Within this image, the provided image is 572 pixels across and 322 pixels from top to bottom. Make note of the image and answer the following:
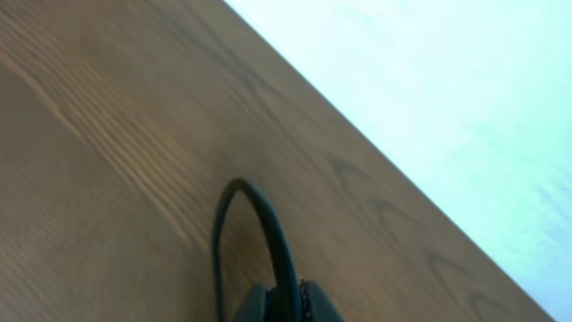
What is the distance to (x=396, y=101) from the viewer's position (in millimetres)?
550

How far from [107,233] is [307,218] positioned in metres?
0.238

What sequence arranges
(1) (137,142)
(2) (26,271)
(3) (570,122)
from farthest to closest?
1. (3) (570,122)
2. (1) (137,142)
3. (2) (26,271)

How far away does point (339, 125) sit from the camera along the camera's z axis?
0.596 meters

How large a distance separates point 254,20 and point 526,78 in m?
0.412

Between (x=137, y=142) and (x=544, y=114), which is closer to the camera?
(x=137, y=142)

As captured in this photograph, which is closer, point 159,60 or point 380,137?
point 159,60

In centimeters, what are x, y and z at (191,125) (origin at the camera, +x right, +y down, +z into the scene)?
(-12.1, -4.4, 45.7)

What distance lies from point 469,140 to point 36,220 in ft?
1.777

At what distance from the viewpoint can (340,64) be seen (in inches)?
22.36

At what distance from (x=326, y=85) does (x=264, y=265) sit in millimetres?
328

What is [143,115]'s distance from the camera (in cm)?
42.9

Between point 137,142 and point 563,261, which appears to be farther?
point 563,261

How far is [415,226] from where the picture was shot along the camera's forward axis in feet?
1.817

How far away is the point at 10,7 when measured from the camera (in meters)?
0.424

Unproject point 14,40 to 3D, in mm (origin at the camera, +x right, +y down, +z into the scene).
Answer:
(-307, -137, 403)

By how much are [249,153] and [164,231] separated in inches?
6.21

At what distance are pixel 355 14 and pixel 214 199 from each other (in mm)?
330

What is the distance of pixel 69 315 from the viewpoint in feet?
0.961

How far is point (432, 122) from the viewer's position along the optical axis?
21.15 inches

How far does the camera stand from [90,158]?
0.372 metres

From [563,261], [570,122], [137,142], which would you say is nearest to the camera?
[137,142]

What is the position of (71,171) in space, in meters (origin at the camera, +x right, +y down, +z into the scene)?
(-0.216, 0.011, 0.356)
